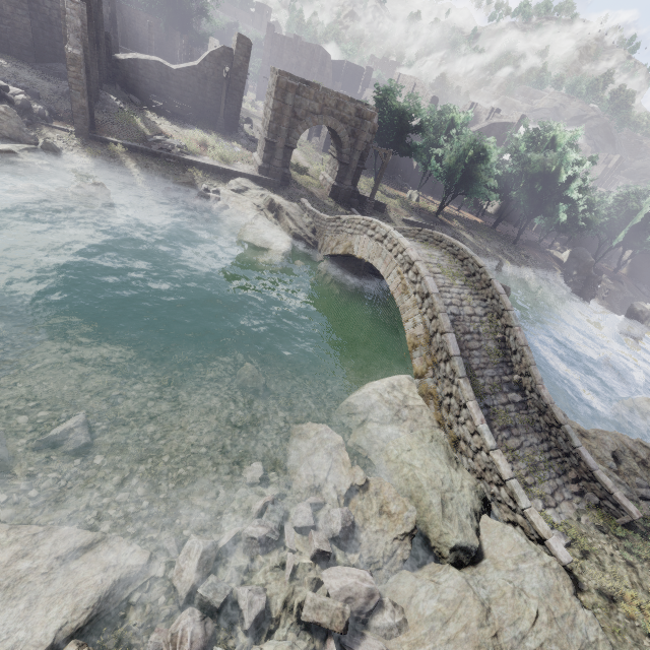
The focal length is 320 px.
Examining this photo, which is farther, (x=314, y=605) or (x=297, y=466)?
(x=297, y=466)

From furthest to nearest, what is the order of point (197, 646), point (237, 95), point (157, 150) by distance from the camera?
point (237, 95), point (157, 150), point (197, 646)

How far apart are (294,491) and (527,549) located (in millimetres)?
5511

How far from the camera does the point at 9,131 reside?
15164 millimetres

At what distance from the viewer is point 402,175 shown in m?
46.0

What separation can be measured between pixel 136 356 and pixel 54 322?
2882 millimetres

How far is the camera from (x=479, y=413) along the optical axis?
946 centimetres

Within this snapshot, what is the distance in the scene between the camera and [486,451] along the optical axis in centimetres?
908

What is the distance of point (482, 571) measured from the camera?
700 centimetres

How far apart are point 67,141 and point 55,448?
17.7m

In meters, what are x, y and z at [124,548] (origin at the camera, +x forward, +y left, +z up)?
(5.83, 3.60, -4.02)

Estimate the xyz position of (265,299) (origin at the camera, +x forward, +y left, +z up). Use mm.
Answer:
(15367, 2809, 1225)

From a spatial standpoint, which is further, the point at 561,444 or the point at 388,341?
the point at 388,341

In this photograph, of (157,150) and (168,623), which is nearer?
(168,623)

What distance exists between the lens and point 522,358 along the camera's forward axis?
12.0 meters

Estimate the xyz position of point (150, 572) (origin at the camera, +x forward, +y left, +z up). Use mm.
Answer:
(5746, 3080, -4372)

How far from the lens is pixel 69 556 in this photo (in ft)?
18.0

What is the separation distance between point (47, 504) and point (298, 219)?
16.4m

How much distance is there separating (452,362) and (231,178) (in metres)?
18.6

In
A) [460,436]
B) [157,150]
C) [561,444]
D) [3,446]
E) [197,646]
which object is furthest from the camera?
[157,150]

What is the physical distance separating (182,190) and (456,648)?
70.7ft

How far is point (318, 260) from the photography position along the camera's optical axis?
749 inches

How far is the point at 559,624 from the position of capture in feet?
20.7
